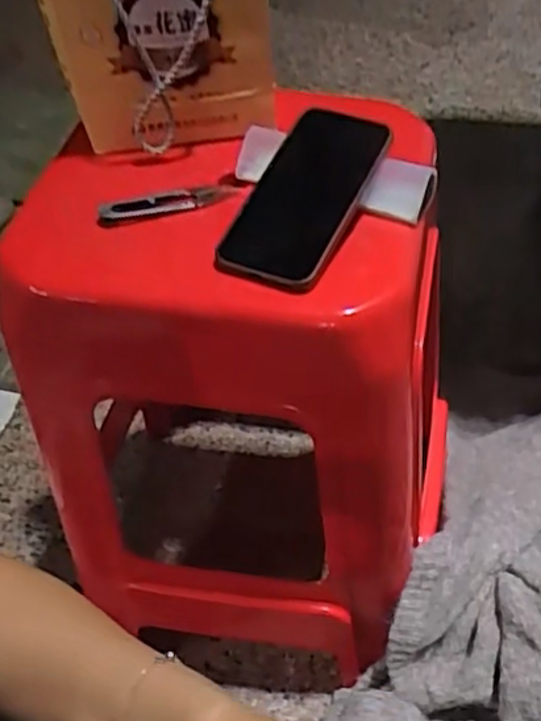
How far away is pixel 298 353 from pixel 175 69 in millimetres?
235

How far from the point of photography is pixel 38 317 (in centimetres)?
57.9

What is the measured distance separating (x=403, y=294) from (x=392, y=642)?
1.141 ft

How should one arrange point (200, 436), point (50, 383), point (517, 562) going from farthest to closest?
point (200, 436), point (517, 562), point (50, 383)

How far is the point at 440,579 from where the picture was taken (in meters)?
0.683

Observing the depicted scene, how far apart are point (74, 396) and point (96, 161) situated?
0.595 ft

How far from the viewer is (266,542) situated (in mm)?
959

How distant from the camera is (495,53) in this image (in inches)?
70.86

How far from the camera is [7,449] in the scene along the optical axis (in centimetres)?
106.5

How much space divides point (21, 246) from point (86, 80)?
137mm

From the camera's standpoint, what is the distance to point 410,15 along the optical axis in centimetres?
178.0

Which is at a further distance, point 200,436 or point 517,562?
point 200,436

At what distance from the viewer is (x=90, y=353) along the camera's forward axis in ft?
1.916

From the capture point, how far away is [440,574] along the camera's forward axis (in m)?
0.686

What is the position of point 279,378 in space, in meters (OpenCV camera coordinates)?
(0.008, 0.016, 0.541)

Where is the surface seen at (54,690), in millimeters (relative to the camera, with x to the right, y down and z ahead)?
(-100, 153, 333)

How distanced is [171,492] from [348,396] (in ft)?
1.689

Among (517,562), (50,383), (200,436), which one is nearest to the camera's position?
(50,383)

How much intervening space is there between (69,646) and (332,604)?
15.80 inches

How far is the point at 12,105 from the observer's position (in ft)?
5.478

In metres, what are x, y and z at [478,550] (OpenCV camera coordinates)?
(0.210, 0.192, 0.707)
